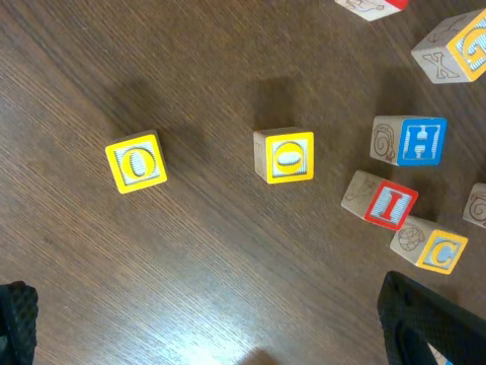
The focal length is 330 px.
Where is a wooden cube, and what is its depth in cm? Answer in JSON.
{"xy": [464, 46], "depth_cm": 19.5}
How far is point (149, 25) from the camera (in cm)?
20.9
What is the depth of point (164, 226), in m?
0.242
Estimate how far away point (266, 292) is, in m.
0.263
